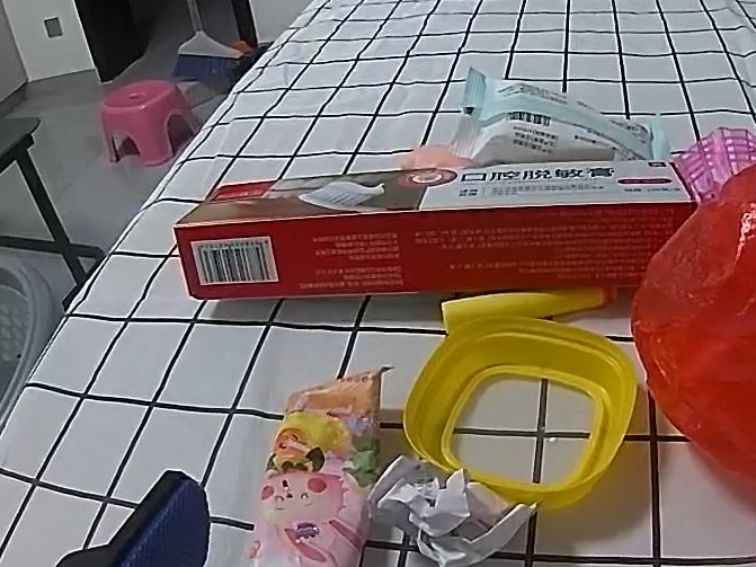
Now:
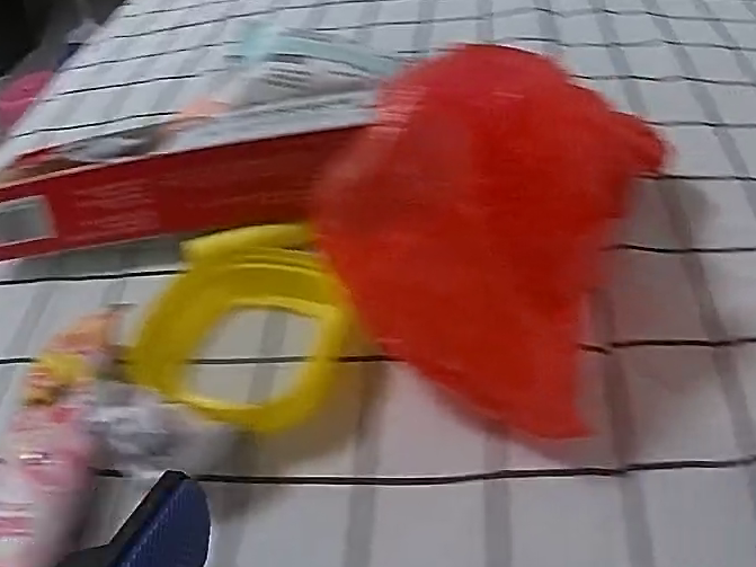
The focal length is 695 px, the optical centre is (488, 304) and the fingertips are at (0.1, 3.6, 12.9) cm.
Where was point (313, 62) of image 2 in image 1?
[554, 124]
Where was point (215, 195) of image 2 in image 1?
[474, 258]
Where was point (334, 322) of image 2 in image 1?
[606, 399]
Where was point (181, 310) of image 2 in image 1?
[444, 376]
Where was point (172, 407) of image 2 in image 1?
[471, 487]
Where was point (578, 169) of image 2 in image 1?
out of view
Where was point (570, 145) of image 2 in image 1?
out of view
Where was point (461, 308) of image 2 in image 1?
out of view
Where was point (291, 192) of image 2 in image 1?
[556, 263]
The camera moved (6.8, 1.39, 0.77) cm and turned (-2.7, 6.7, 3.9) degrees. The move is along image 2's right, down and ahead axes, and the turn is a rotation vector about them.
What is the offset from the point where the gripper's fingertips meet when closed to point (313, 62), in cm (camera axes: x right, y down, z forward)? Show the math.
In image 1: (554, 124)
Lens distortion: too large to triangulate
Depth ≈ 29.5 cm
Right of the camera ≈ -7.9 cm
Down from the camera ≈ -11.0 cm
Offset = (right, down, depth) − fingertips = (-7.9, -11.0, 29.5) − (0.1, 3.6, 12.9) = (-8.0, -14.6, 16.6) cm
If I closed now, would that point be between the fingertips? no
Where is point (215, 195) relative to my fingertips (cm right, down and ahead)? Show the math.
In image 1: (474, 258)
Lens distortion: too large to triangulate
Depth ≈ 25.5 cm
Right of the camera ≈ -10.7 cm
Down from the camera ≈ -4.3 cm
Offset = (right, down, depth) − fingertips = (-10.7, -4.3, 25.5) − (0.1, 3.6, 12.9) = (-10.8, -7.9, 12.6) cm
If I closed now, would that point be between the fingertips? no
